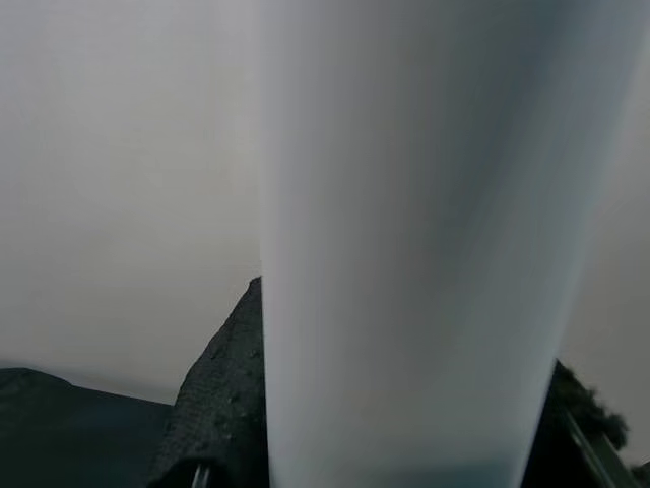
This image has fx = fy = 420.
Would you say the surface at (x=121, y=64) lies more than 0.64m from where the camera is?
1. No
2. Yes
1. No

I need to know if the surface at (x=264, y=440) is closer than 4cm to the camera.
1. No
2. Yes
1. No

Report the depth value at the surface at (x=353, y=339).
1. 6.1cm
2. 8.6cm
1. 6.1cm

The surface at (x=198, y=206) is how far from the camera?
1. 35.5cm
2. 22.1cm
1. 35.5cm

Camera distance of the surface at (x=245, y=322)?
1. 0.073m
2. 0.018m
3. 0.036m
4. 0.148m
1. 0.073m

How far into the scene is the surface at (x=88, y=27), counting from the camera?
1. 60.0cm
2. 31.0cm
2. 31.0cm

